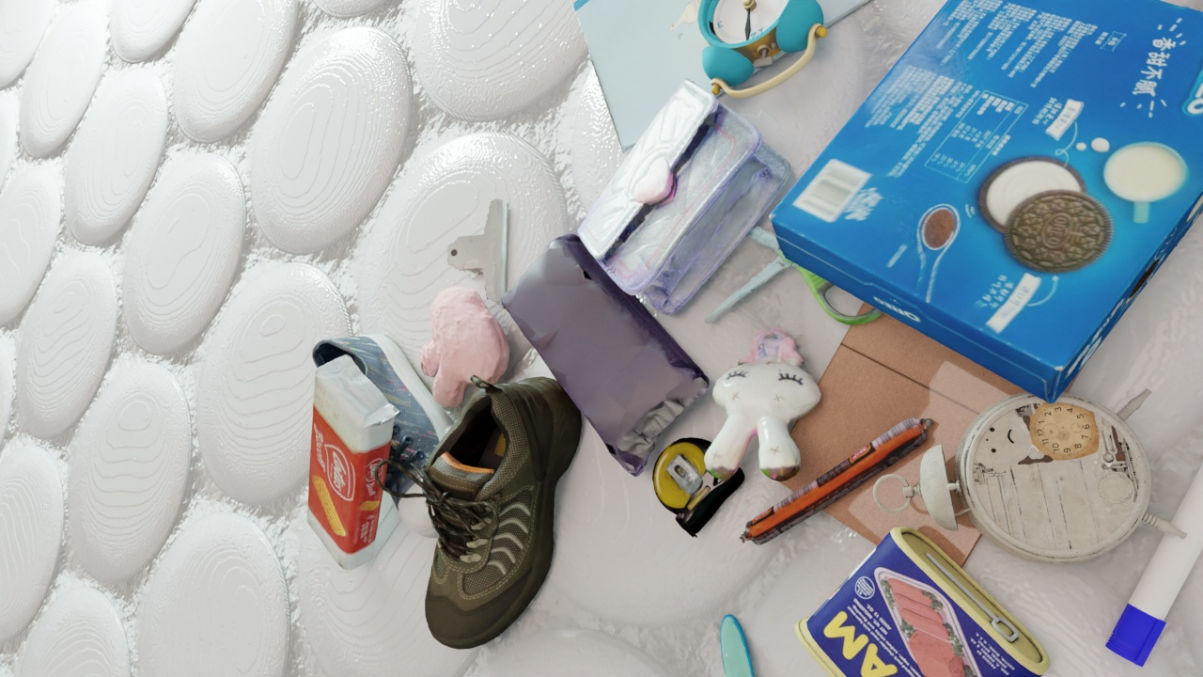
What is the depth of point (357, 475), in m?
0.740
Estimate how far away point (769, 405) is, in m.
0.593
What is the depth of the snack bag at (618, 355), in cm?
70.1
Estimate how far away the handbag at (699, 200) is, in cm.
68.4
